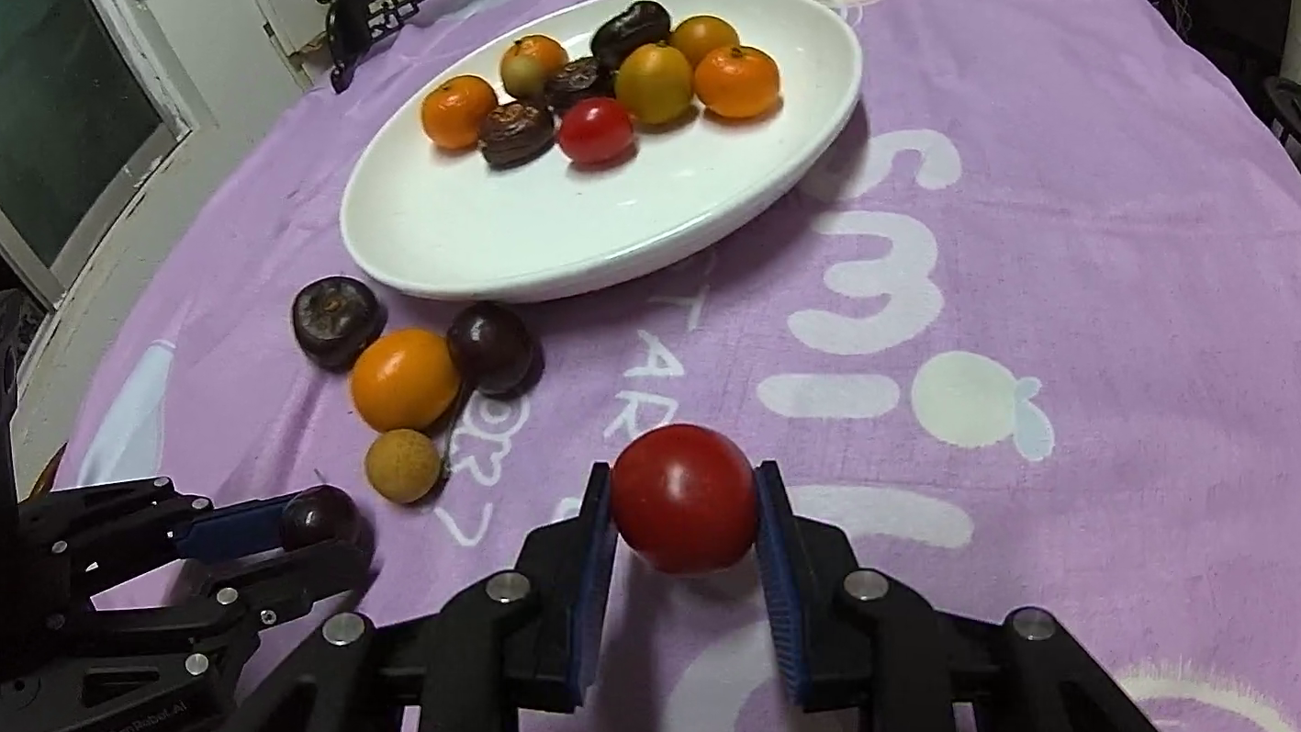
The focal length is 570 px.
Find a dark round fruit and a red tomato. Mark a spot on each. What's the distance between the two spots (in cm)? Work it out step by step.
Dark round fruit: at (495, 353), depth ≈ 16.8 cm
Red tomato: at (684, 498), depth ≈ 10.2 cm
Offset across the image ≈ 6.4 cm
Depth offset = 16.8 − 10.2 = 6.6 cm
Total distance = √(offset across the image² + depth offset²) = √(6.4² + 6.6²) = 9.2 cm
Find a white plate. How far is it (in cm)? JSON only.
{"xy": [429, 219], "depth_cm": 24.8}
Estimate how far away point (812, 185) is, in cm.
21.0
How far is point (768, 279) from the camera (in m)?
0.19
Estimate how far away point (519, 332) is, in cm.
17.4
